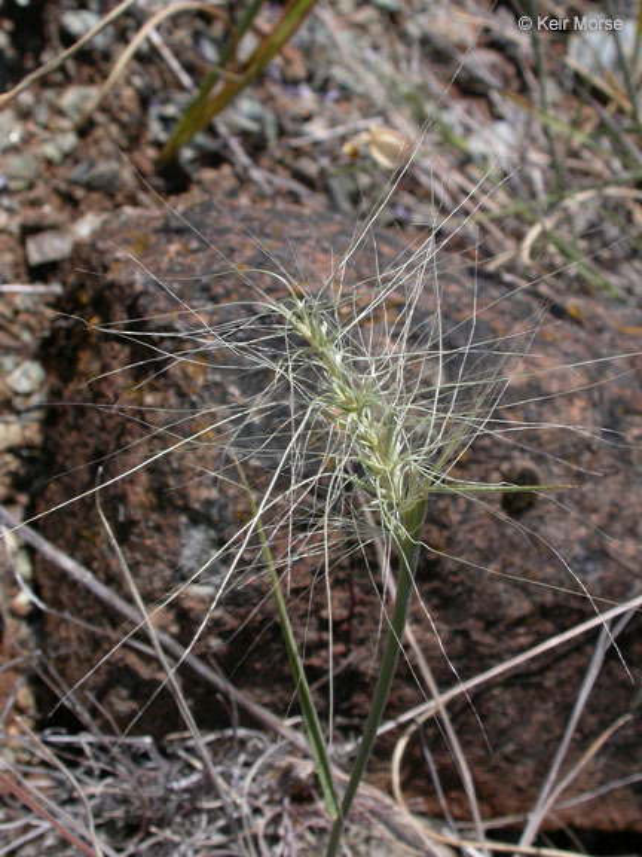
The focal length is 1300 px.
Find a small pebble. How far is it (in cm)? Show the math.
Pixel: (98, 176)
Edges: (69, 174), (121, 177)
Apparent size = √((121 - 69)² + (177 - 174)²) = 52 px
True size ≈ 1.8 cm
Depth = focal length × true size / apparent size = 1300 × 1.8 / 52 = 45.0 cm
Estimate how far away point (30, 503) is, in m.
0.400
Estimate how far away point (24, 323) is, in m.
0.416
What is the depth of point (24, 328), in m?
0.416
